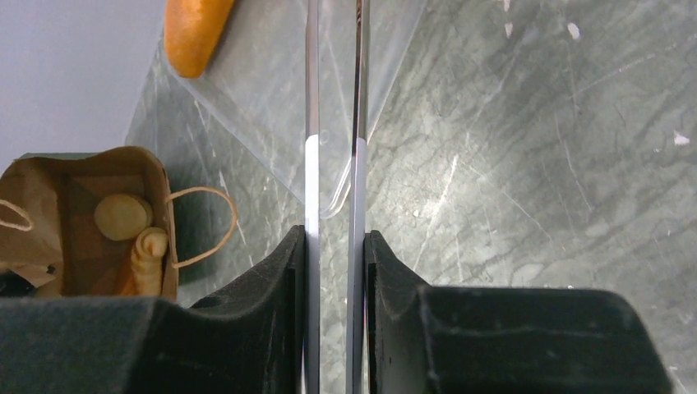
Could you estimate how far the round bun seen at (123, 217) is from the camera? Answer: The round bun seen at (123, 217) sits 491 mm from the camera.
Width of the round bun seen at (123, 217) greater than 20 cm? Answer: Nope.
